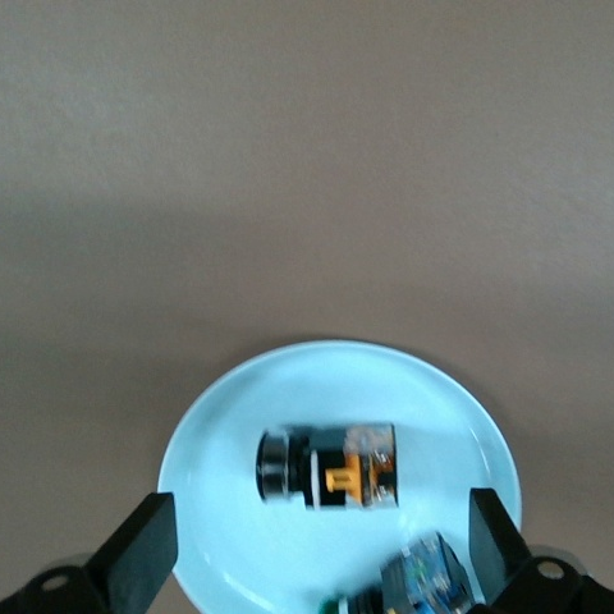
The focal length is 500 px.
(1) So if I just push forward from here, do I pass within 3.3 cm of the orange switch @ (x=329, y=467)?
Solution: yep
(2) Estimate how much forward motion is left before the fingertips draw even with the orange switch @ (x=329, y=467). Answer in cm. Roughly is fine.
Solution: 6 cm
